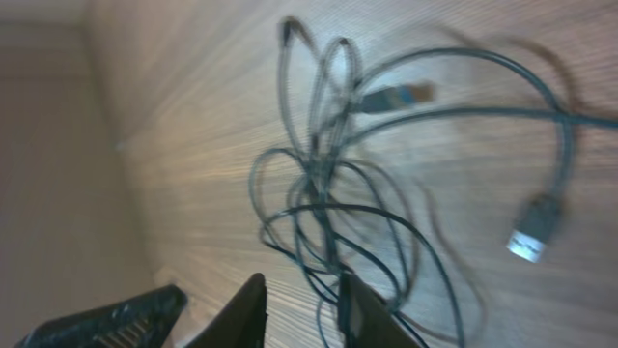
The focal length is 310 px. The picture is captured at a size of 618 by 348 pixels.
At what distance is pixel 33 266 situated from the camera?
1.988ft

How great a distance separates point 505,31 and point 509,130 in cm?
4.8

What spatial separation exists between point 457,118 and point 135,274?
30.38 inches

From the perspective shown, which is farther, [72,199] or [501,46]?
[72,199]

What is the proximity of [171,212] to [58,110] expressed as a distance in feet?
1.170

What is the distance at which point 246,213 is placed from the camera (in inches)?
14.15

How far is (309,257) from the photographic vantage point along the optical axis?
0.971ft

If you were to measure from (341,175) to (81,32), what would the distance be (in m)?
0.737

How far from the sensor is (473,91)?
0.164 meters

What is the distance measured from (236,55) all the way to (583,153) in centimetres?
27.5

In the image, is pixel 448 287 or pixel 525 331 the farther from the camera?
pixel 448 287

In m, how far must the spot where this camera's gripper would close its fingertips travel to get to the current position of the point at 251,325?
0.029

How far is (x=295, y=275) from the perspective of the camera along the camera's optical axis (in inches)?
12.54

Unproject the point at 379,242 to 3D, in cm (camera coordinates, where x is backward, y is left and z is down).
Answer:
(-23.2, -5.4, 5.1)

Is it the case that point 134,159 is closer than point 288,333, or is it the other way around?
point 288,333

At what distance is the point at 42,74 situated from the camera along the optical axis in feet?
2.061

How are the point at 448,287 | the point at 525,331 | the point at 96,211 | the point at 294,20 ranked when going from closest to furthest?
the point at 525,331 → the point at 448,287 → the point at 294,20 → the point at 96,211

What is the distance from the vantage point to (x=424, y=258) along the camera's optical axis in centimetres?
20.8

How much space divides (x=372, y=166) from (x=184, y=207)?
14.39 inches

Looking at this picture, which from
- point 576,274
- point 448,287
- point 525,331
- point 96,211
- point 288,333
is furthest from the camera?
point 96,211

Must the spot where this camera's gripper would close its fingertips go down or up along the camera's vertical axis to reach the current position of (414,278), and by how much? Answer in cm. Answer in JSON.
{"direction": "down", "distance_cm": 3.9}

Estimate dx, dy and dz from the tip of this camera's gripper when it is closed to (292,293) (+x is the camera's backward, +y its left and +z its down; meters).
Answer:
(-0.238, 0.014, 0.093)

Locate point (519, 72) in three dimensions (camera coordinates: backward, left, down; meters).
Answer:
(-0.147, -0.102, -0.048)

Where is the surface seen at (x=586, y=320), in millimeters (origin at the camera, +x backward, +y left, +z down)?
(-152, -137, 72)

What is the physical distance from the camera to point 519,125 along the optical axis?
15.3 cm

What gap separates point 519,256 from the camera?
167mm

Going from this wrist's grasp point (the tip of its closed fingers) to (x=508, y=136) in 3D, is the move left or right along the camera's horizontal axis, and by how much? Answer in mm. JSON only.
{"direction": "right", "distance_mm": 103}
